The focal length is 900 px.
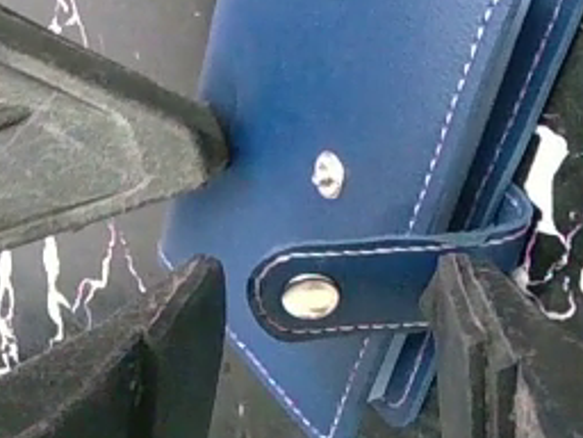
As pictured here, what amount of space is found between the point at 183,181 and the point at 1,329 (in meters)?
0.18

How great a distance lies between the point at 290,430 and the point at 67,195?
0.08 meters

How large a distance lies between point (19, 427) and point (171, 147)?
3.90 inches

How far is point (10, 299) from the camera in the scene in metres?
0.32

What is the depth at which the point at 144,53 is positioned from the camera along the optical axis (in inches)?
9.20

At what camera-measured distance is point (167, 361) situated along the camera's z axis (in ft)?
0.36

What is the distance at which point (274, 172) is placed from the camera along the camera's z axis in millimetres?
177

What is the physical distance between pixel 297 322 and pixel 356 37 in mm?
49

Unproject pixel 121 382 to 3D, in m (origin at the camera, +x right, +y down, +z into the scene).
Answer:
(-0.018, 0.017, 0.097)

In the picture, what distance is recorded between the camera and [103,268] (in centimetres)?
27.0

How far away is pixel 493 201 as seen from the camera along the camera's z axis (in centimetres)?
15.4

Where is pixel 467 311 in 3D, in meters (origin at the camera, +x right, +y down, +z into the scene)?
(0.023, 0.012, 0.117)

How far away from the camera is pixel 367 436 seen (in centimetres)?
20.0

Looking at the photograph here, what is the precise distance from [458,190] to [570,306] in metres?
0.03

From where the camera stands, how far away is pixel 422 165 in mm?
144

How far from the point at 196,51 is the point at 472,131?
0.322 feet

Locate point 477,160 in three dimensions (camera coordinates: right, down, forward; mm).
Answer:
(31, -10, 149)

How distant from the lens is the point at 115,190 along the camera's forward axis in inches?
6.86
